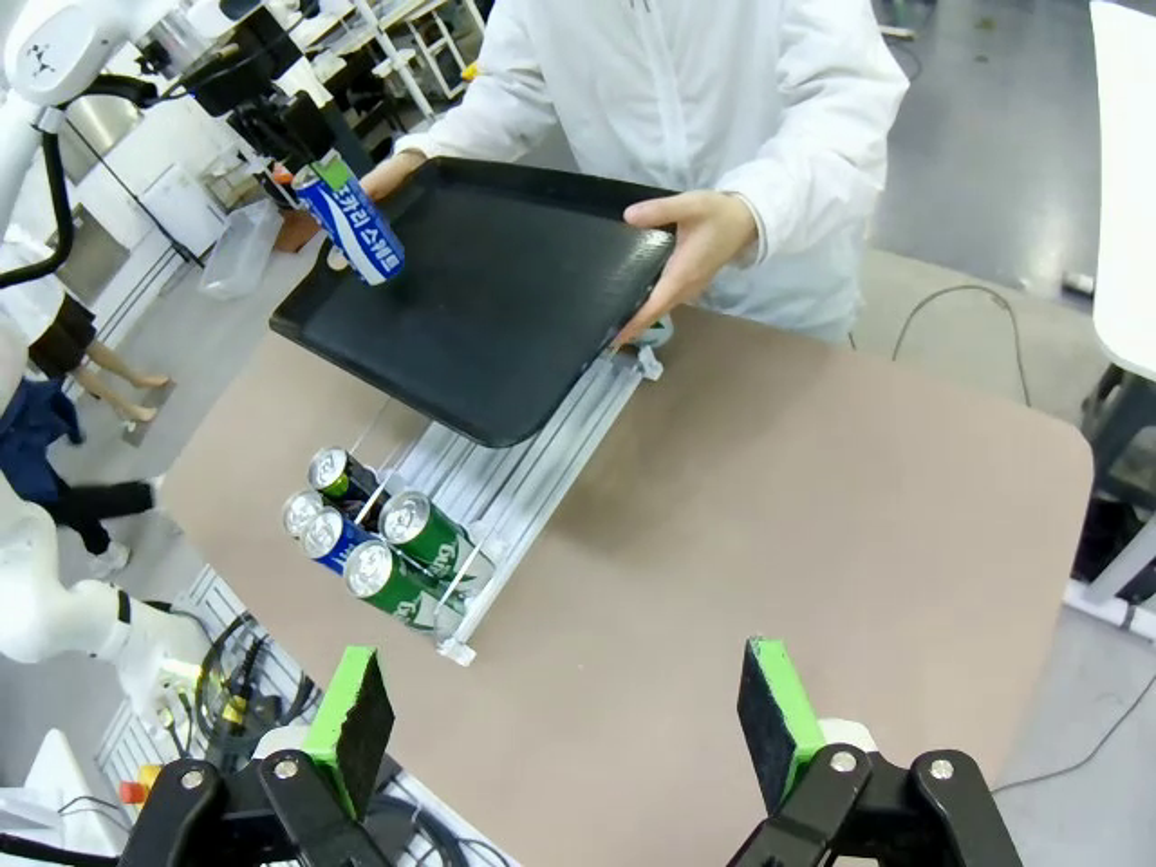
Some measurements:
[INFO] Euclidean the rack @ (x=499, y=492)–the green can @ (x=416, y=524) (mm): 167
[INFO] the rack @ (x=499, y=492) depth (mm): 699
[INFO] the green can @ (x=416, y=524) est. width (mm): 47
[INFO] the tray @ (x=528, y=271) or the Pocari Sweat can @ (x=331, y=190) farther away: tray
[INFO] the green can @ (x=416, y=524) distance from viewpoint (mm): 542
